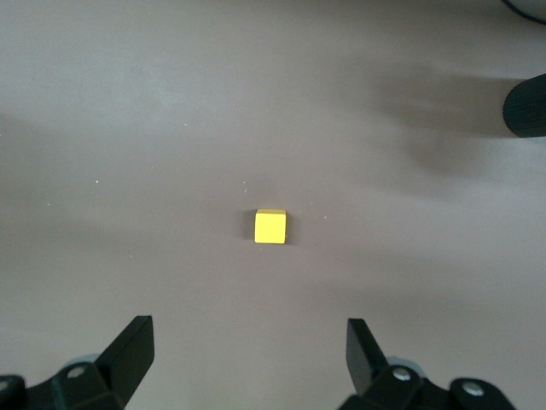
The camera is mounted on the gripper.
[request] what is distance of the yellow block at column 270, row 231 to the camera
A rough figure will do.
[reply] About 21 inches
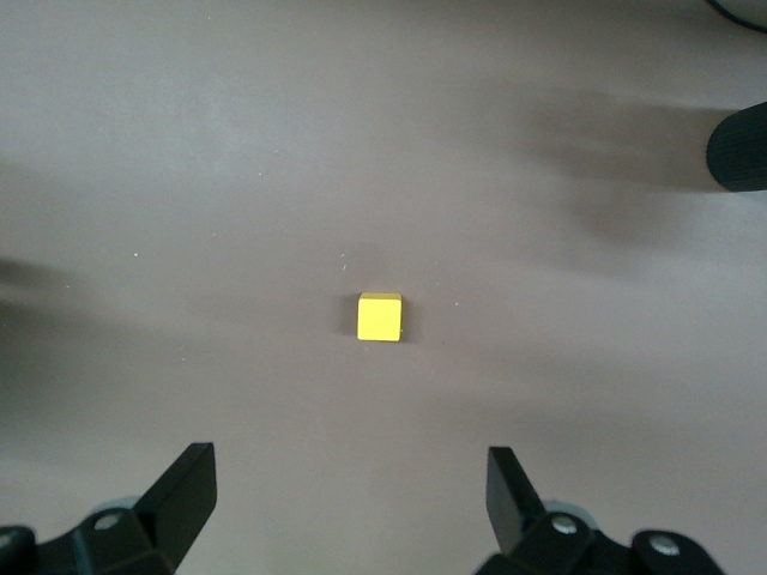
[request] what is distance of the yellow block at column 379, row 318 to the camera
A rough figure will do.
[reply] About 21 inches
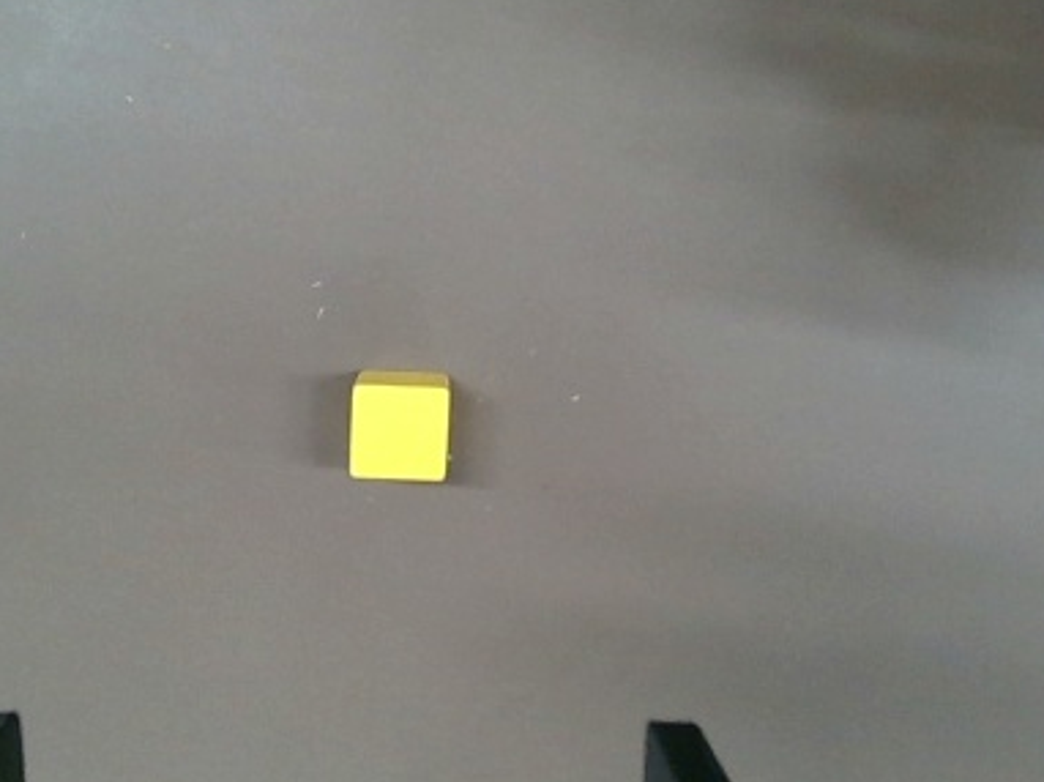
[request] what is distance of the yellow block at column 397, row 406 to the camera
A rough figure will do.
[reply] About 21 inches
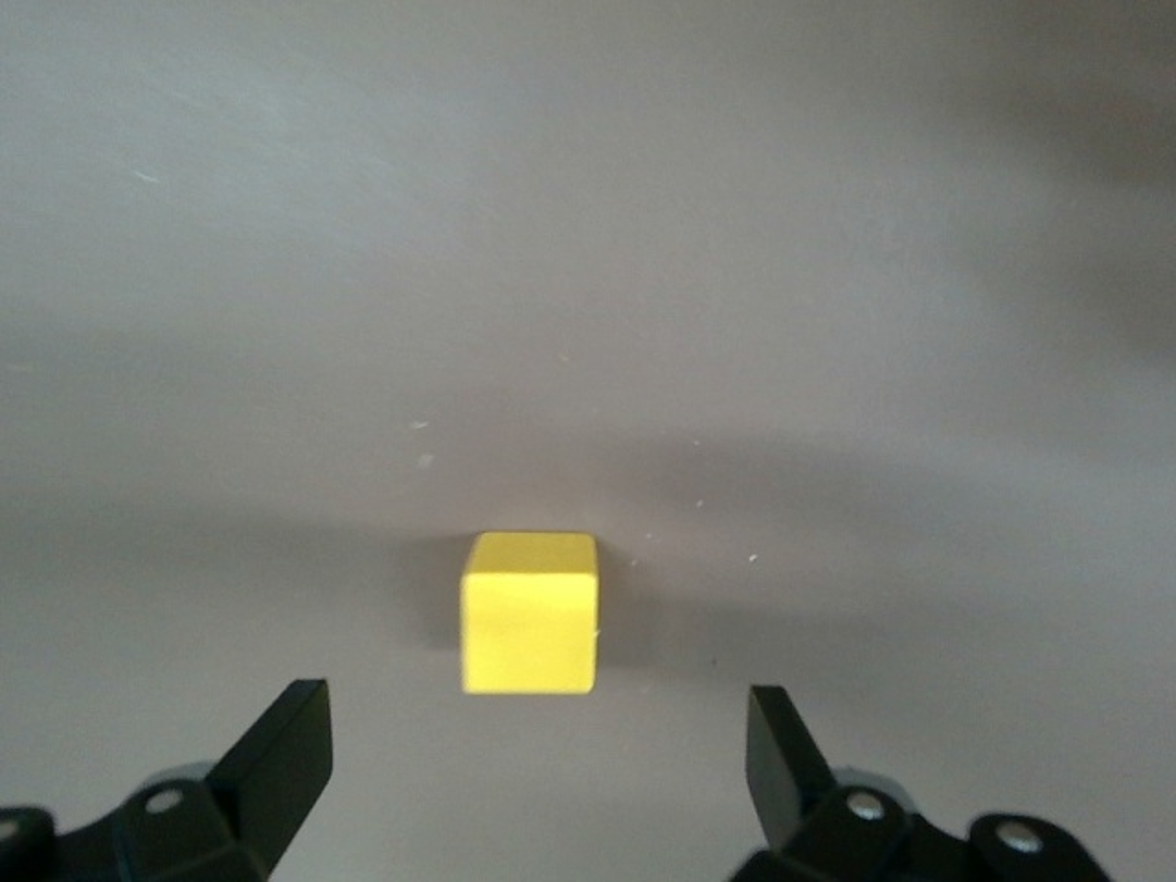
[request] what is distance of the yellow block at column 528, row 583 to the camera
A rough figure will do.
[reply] About 10 inches
